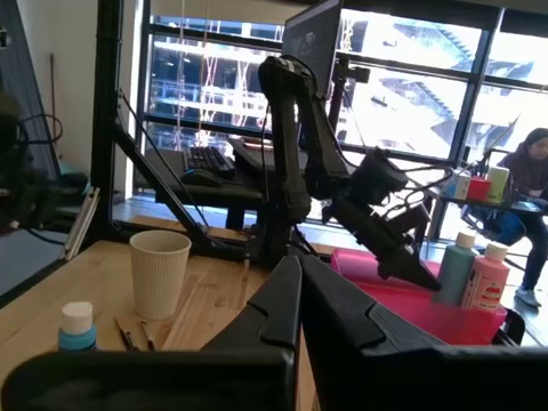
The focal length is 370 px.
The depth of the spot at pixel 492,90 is 339 centimetres.
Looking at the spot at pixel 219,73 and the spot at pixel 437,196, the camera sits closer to the spot at pixel 437,196.
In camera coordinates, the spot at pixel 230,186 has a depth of 105 centimetres.
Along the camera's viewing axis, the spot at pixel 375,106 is 348 centimetres out.
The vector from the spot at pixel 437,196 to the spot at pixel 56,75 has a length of 324 centimetres.
